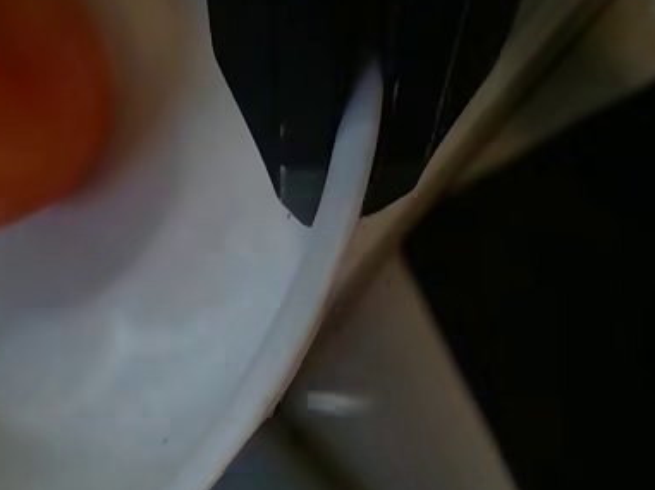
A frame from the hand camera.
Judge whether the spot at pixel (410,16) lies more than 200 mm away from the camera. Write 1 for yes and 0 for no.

0

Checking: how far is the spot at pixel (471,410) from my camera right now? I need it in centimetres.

~68.8 cm.

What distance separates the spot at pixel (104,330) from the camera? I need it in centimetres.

~13.3 cm.

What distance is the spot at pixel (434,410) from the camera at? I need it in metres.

~0.709 m.

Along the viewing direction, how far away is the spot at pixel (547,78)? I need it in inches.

~29.4 in.

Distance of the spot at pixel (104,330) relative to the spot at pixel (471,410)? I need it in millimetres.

~605 mm.

